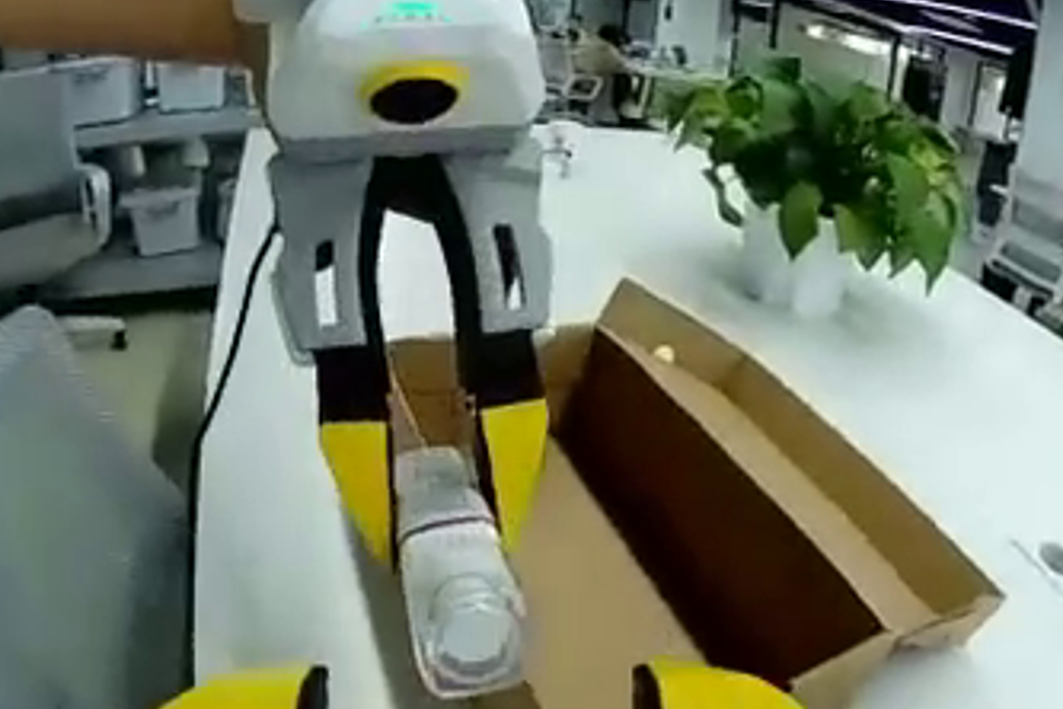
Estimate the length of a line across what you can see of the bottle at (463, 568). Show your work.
True span ≈ 2.7 cm
Endpoints: (400, 580), (504, 561)
Span in the image = √((504 − 400)² + (580 − 561)²) = 106 px
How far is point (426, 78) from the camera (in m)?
0.151
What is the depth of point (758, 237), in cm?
73.8
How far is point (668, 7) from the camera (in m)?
5.464
